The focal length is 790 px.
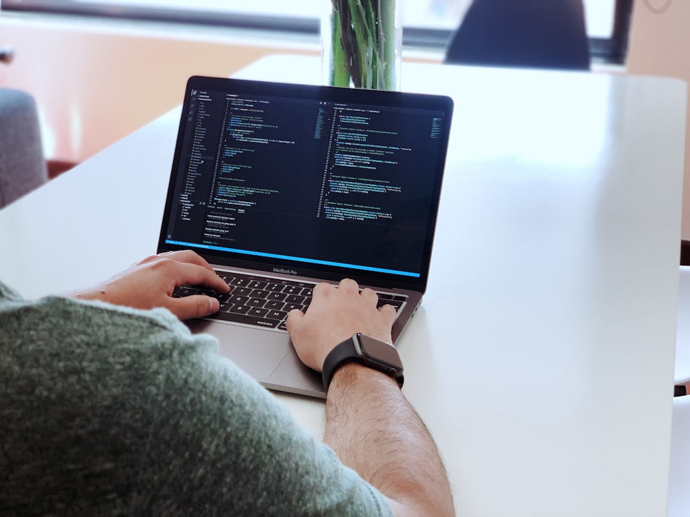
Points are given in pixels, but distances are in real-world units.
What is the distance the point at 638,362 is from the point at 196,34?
277 centimetres

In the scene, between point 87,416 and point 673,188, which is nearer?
point 87,416

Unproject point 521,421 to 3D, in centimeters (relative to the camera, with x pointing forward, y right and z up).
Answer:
(77, 17, -16)

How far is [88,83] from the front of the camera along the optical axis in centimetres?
334

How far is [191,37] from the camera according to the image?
3.19 meters

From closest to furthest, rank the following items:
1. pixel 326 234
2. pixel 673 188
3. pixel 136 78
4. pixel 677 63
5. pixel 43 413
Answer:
pixel 43 413 < pixel 326 234 < pixel 673 188 < pixel 677 63 < pixel 136 78

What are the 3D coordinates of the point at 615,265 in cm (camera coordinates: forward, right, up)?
(107, 37, -1)

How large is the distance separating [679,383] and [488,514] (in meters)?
0.75

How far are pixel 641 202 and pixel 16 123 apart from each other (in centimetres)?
215

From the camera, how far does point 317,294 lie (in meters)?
0.93

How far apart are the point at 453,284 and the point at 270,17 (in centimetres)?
244

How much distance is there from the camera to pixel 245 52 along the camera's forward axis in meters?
3.13

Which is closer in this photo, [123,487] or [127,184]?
[123,487]

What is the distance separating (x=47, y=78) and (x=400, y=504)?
3.20m

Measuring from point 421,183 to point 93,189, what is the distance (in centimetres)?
63

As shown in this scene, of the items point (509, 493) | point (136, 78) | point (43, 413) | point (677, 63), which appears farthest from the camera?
point (136, 78)

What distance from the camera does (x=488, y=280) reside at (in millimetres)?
1041

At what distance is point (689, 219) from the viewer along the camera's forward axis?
1804 mm

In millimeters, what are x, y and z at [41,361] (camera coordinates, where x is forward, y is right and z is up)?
(453, -175, -59)

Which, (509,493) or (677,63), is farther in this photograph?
(677,63)

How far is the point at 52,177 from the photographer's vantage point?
3482 millimetres

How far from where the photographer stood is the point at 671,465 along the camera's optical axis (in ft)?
3.44

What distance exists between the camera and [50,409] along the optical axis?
1.46 feet
